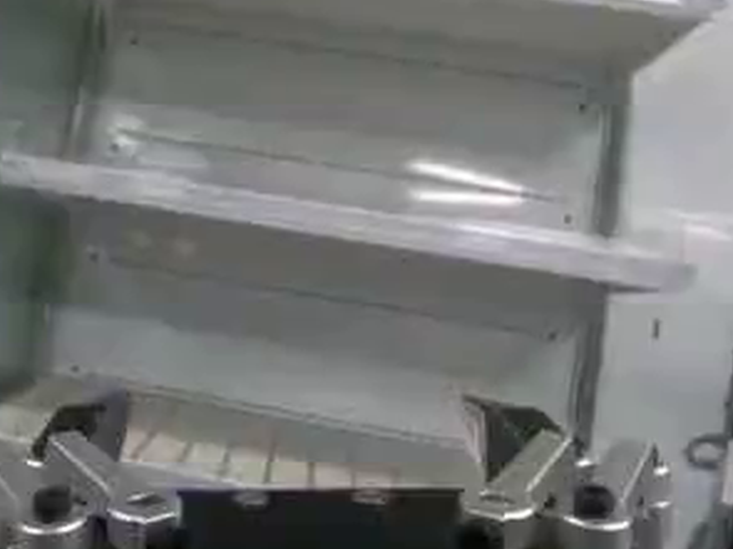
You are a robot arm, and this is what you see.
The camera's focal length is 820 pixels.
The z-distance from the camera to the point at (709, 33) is 1.15 meters.
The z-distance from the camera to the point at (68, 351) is 1.38 meters.
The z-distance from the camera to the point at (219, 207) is 1.04 meters.
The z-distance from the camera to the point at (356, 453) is 1.29 meters.
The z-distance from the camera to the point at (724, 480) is 0.98 meters.
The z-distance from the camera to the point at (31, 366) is 1.34 meters.
